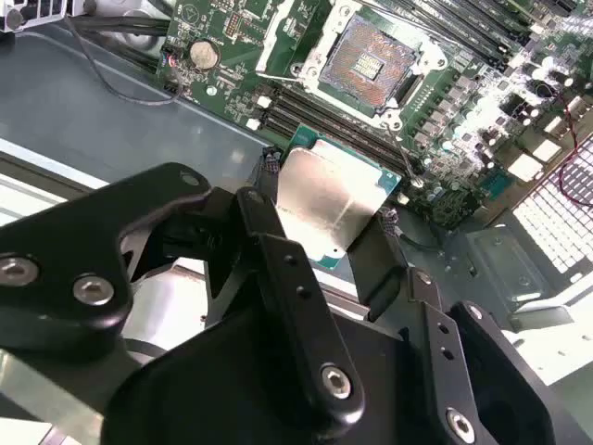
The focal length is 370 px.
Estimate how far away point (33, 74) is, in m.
0.226
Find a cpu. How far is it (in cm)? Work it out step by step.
Pixel: (325, 195)
Edges: (281, 169), (366, 225)
Size in pixels = sqrt((366 - 281)^2 + (225 - 169)^2) = 102 px
True size ≈ 4.3 cm
Distance from the camera = focal length * true size / size in pixels = 370 * 4.3 / 102 = 15.6 cm
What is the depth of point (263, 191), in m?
0.129
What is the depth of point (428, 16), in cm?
25.6
